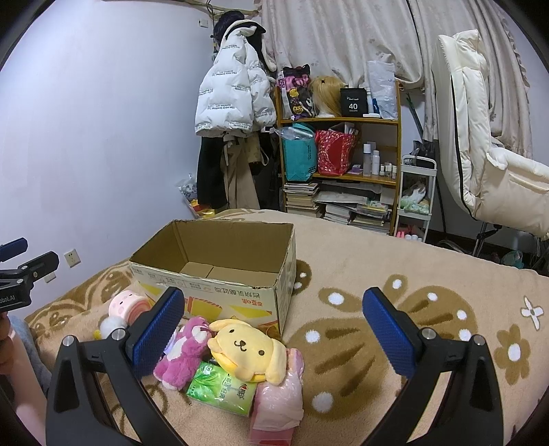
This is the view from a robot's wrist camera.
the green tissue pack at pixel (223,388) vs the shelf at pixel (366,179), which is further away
shelf
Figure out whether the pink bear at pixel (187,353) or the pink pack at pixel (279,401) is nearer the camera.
pink pack
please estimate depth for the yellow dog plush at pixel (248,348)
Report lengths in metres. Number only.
0.201
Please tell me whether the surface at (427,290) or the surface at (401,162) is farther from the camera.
surface at (401,162)
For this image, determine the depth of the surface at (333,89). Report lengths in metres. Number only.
0.943
